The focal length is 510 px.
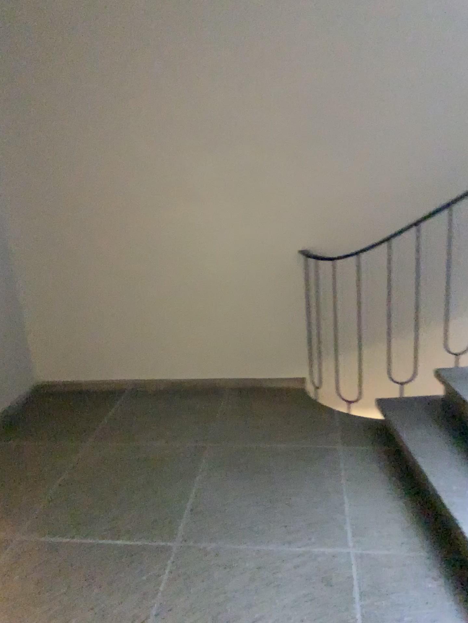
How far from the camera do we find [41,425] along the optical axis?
3033 millimetres

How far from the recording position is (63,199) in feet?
10.4

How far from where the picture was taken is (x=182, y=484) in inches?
94.2

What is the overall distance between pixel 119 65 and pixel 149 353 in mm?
1741

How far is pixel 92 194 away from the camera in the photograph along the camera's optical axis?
3.15m

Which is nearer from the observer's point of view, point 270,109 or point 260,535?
point 260,535

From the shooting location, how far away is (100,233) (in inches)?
127

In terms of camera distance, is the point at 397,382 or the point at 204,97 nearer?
the point at 204,97

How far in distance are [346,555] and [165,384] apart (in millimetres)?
1793

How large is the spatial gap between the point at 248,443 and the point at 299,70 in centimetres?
203

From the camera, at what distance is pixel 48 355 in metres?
3.45

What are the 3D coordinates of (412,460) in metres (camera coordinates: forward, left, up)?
(2.23, -0.78, -0.68)

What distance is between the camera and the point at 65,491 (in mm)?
2393

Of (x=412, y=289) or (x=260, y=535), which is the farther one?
(x=412, y=289)

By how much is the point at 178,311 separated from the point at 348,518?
1.67 meters

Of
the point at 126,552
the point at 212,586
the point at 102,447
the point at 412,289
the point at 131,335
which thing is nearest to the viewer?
the point at 212,586

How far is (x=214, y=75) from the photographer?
113 inches

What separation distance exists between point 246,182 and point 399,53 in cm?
105

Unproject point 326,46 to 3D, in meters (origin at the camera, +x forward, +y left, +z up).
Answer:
(2.76, -0.50, 1.39)

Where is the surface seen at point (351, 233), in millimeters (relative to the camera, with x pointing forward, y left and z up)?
(3018, -692, 417)

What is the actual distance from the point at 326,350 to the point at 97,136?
1904mm

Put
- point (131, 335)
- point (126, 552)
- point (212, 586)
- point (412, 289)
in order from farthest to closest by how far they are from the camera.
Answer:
point (131, 335) > point (412, 289) > point (126, 552) > point (212, 586)

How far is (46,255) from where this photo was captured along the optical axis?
3301mm
